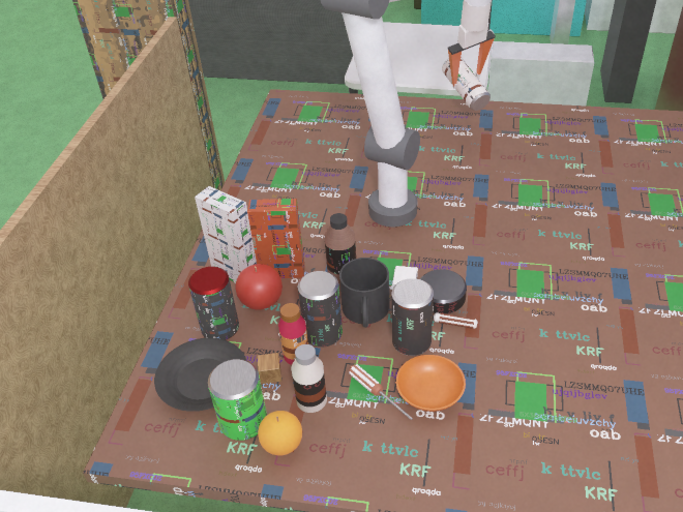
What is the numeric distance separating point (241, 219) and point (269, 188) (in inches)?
12.73

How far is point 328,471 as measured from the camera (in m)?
1.073

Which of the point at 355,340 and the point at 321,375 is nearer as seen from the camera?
the point at 321,375

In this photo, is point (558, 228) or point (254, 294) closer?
point (254, 294)

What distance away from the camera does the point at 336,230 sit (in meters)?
1.299

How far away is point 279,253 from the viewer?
52.49 inches

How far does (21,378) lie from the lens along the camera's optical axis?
129.9 cm

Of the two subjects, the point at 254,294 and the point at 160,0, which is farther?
the point at 160,0

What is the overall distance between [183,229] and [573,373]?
114.8cm

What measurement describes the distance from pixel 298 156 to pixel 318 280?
21.37 inches

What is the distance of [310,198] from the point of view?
1549mm

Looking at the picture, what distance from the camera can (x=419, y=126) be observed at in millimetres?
1727

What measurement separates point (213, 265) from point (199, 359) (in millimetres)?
212

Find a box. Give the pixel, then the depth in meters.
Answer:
(277, 236), 1.305 meters

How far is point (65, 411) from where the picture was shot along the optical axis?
1.454m

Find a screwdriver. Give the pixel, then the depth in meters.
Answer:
[370, 384], 1.160 meters

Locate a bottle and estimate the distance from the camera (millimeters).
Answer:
(292, 331), 1168 millimeters

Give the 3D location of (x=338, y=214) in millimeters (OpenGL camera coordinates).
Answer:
(-5, 73, -1307)

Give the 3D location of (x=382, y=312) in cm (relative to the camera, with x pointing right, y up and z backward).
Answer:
(7.1, -9.9, -127.7)

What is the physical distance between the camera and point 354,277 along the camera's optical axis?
51.64 inches

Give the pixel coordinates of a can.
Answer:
(468, 86)
